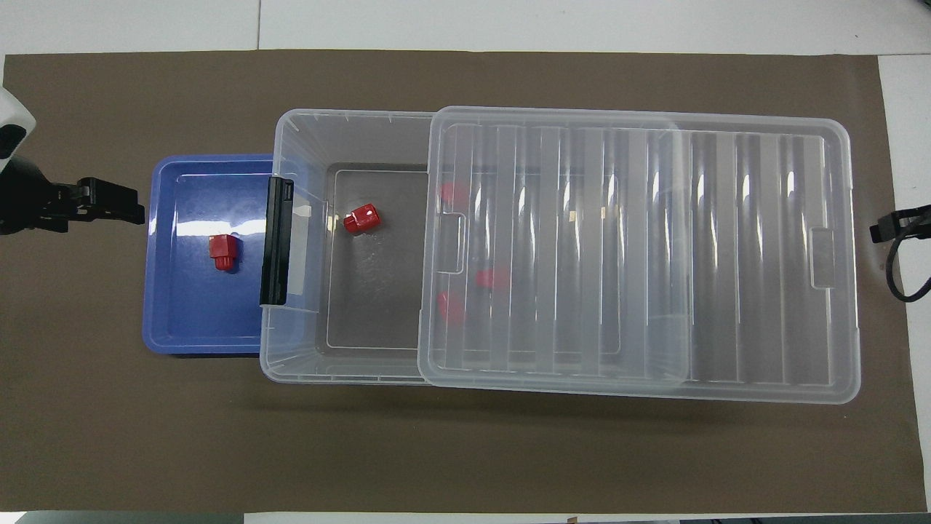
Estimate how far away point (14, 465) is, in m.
0.811
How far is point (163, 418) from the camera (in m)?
0.821
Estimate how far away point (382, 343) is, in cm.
84.2
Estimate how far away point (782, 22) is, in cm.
91.2
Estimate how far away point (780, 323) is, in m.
0.661
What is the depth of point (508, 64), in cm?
89.4
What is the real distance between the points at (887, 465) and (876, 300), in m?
0.270
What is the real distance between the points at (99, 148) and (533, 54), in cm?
79.1
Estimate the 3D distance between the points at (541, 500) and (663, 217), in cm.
48.9
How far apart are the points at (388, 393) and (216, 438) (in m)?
0.288
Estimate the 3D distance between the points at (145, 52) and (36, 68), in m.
0.204
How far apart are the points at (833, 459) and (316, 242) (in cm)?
93.0
